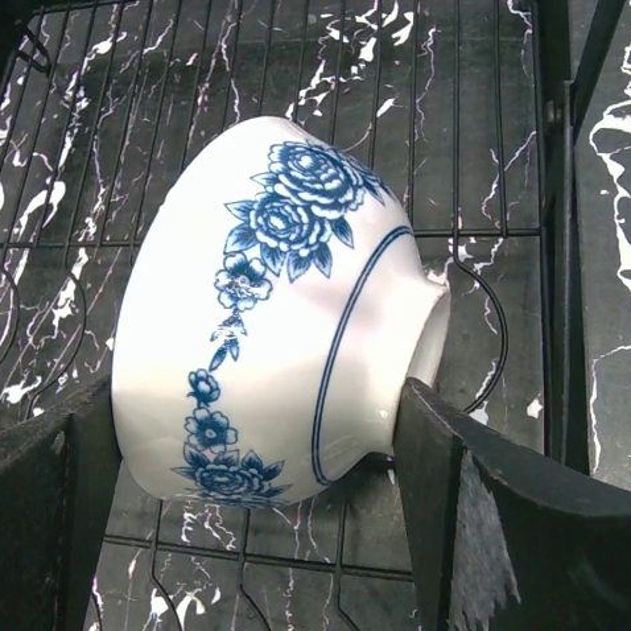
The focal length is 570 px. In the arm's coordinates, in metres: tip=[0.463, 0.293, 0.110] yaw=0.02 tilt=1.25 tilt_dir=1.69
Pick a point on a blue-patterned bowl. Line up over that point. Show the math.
Blue-patterned bowl: pixel (285, 310)
Where the gripper would land: (258, 390)
Error right in the picture: about 0.017 m
Error up in the picture: about 0.009 m
Picture right, in the arm's axes = (cos(yaw), sin(yaw)) = (cos(0.02), sin(0.02)) = (1.000, 0.020)
Picture up, in the arm's axes = (-sin(yaw), cos(yaw)) = (-0.020, 1.000)
Move = error right * picture right + error up * picture up = 0.017 * (1.000, 0.020) + 0.009 * (-0.020, 1.000) = (0.017, 0.009) m
Goal = tip + move = (0.463, 0.293) + (0.017, 0.009) = (0.480, 0.302) m
Length of the move = sqrt(0.017^2 + 0.009^2) = 0.019 m
Lined up before the move (within 0.02 m)? 0.019 < 0.02, so yes
